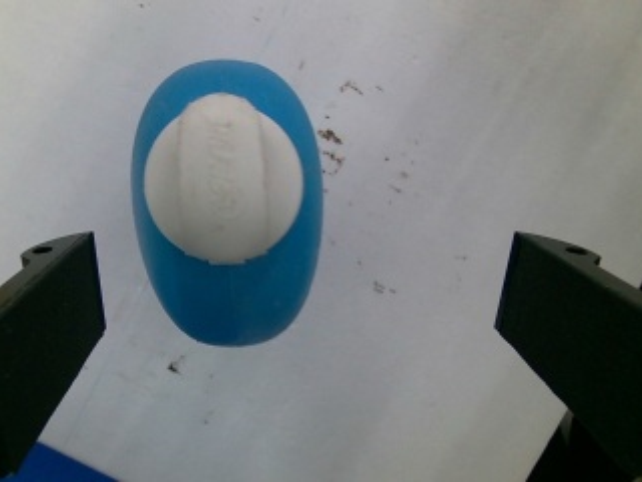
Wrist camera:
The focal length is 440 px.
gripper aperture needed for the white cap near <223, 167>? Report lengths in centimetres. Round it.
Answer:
3
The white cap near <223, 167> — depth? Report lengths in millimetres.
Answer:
79
